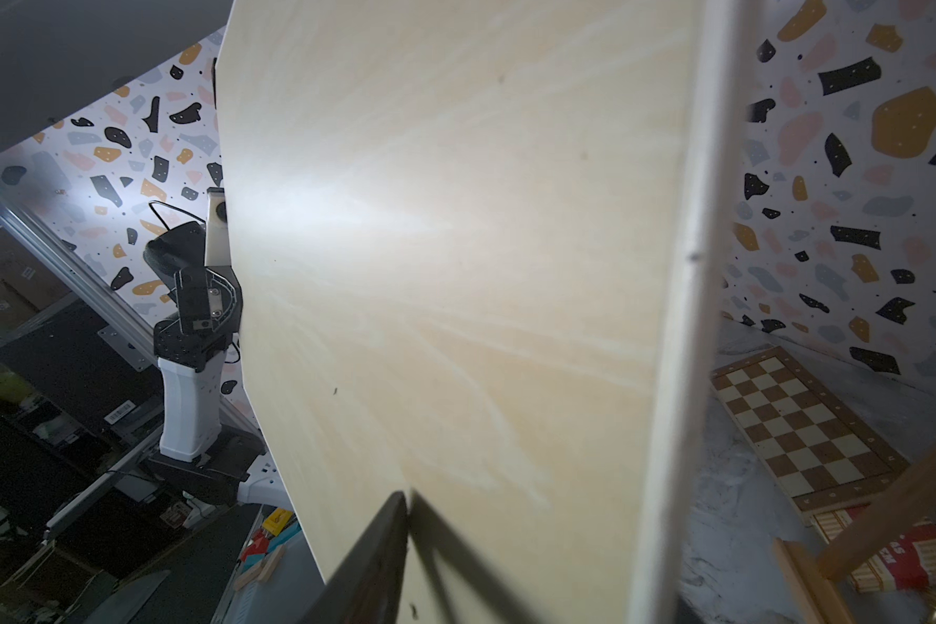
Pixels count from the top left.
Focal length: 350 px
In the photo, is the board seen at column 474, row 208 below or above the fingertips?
above
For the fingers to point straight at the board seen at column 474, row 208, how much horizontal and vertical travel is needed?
left 0.4 centimeters, up 7.5 centimeters
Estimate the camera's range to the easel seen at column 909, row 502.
25.6 centimeters
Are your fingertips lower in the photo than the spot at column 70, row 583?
no
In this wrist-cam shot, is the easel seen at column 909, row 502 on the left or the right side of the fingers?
right
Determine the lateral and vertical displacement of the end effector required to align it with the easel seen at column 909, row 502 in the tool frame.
right 29.7 centimeters, down 14.5 centimeters
